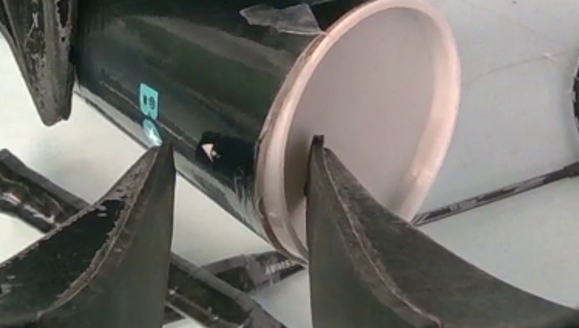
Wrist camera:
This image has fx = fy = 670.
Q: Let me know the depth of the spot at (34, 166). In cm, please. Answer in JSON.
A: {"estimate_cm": 38.9}
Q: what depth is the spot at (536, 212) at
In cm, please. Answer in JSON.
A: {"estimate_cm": 46.4}
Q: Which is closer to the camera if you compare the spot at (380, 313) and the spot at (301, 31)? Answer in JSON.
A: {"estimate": "spot at (380, 313)"}
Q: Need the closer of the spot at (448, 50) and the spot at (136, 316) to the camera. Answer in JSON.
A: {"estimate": "spot at (136, 316)"}
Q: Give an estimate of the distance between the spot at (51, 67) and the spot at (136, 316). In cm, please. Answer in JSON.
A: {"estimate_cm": 10.7}
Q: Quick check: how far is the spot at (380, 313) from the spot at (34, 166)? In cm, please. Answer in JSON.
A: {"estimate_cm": 35.6}
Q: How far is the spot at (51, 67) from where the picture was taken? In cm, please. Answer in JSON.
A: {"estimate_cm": 17.9}
